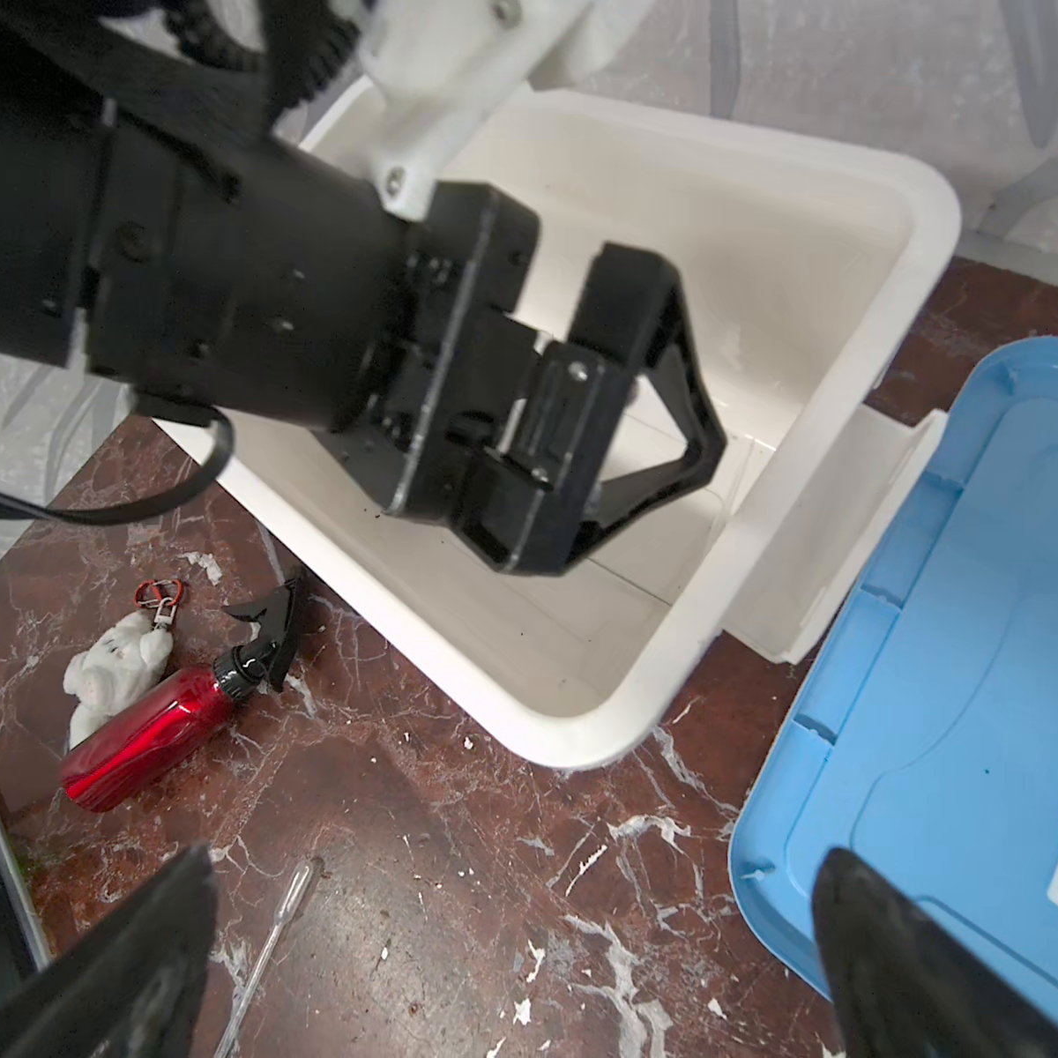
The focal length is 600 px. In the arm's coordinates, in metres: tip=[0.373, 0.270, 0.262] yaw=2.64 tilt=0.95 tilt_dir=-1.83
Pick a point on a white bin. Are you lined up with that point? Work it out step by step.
White bin: pixel (807, 233)
Going straight down, the gripper lands at: (657, 847)
Offset right in the picture ≈ 0.101 m
Offset up in the picture ≈ 0.215 m
Picture right, in the arm's axes = (cos(yaw), sin(yaw)) = (cos(2.64), sin(2.64)) = (-0.877, 0.481)
Picture up, in the arm's axes = (-sin(yaw), cos(yaw)) = (-0.481, -0.877)
Move = offset right * picture right + offset up * picture up = 0.101 * (-0.877, 0.481) + 0.215 * (-0.481, -0.877) = (-0.192, -0.140) m
Target = tip + move = (0.373, 0.270) + (-0.192, -0.140) = (0.181, 0.130) m
Length of the move = sqrt((-0.192)^2 + (-0.140)^2) = 0.238 m
Lined up (within 0.02 m)? 0.238 >= 0.02, so no
